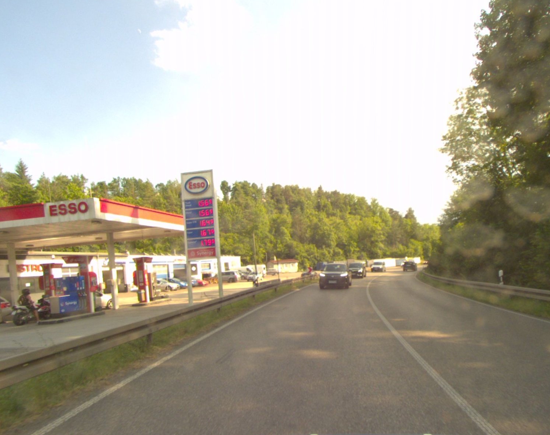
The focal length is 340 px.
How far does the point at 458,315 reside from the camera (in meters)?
9.60

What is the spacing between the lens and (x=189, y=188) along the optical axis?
17924 millimetres

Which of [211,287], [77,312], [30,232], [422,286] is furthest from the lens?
[211,287]

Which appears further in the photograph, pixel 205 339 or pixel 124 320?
pixel 124 320

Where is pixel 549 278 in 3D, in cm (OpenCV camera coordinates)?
(872, 189, 947)

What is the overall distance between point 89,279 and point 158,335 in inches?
550

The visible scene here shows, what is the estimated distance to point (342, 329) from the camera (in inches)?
321

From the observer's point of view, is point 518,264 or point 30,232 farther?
point 30,232

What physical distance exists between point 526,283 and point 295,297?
1000cm

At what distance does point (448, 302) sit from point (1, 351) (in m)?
15.7

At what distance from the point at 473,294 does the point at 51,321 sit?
19.8 meters

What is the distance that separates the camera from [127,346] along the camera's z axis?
5.75 metres

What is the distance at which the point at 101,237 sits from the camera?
80.3 ft

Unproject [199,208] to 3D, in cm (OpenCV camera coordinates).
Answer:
(-361, -33, 1771)

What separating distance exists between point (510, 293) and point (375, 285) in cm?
1241

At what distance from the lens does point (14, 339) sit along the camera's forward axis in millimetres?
13233

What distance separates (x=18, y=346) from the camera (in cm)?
1170

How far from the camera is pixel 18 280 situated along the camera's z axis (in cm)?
2308

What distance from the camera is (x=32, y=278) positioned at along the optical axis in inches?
1148

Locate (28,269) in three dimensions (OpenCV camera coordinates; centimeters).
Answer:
(-1928, 437, 2900)

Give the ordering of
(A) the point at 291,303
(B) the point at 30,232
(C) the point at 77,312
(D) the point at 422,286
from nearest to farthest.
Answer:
(A) the point at 291,303 < (C) the point at 77,312 < (B) the point at 30,232 < (D) the point at 422,286

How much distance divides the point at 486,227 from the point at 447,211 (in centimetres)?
3662

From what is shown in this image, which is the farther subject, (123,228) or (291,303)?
(123,228)
